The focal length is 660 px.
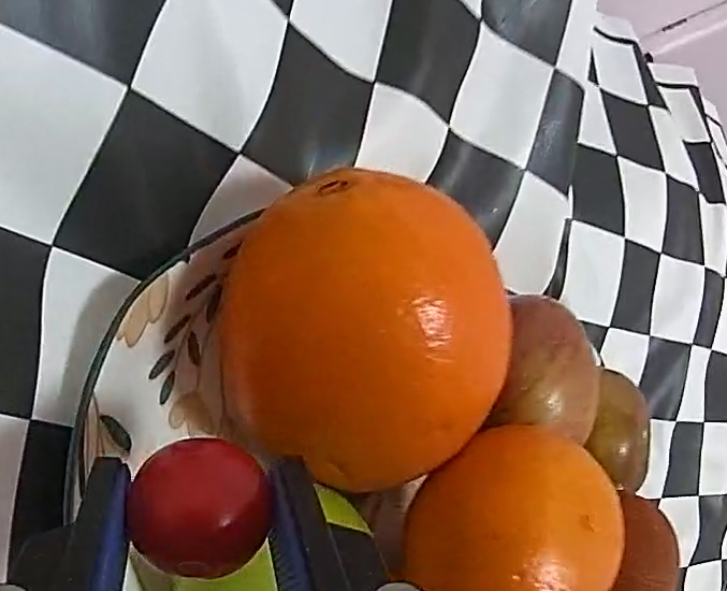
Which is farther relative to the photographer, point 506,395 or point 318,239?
point 506,395

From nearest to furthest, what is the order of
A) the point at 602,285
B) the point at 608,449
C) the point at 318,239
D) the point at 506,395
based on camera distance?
the point at 318,239, the point at 506,395, the point at 608,449, the point at 602,285

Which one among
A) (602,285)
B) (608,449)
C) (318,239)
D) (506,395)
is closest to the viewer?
(318,239)

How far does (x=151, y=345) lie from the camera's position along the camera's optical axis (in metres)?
0.156

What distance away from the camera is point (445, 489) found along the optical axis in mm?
152

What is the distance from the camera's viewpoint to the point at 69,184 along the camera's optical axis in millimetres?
144

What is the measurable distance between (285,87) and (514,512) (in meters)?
0.129

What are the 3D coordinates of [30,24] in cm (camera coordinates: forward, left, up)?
(12.6, 7.2, 6.3)

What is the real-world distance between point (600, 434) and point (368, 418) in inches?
5.17

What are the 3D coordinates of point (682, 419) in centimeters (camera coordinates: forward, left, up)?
(34.7, -19.0, -6.9)

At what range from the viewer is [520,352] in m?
0.195

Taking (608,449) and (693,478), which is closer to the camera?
(608,449)

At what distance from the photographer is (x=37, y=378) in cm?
13.8

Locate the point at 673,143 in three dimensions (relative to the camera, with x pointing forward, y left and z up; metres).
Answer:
(0.350, -0.187, 0.086)

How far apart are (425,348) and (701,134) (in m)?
0.343

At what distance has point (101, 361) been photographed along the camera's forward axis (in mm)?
143

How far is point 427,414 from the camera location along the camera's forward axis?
0.145m

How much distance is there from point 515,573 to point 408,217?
0.276ft

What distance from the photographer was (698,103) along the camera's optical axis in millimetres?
397

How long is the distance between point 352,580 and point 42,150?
11.5 centimetres

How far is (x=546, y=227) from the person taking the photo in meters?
0.259

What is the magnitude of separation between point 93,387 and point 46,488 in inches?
1.08

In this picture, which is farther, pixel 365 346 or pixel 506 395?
pixel 506 395
